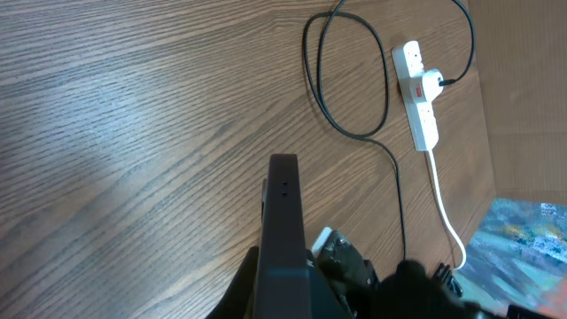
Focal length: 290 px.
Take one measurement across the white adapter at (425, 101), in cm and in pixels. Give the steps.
True span ≈ 21.0 cm
Edge pixels: (411, 41), (436, 144)
Span in the image = √((436 − 411)² + (144 − 41)²) = 106 px
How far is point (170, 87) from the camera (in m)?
0.28
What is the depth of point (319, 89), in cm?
40.1
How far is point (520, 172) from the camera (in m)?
0.83
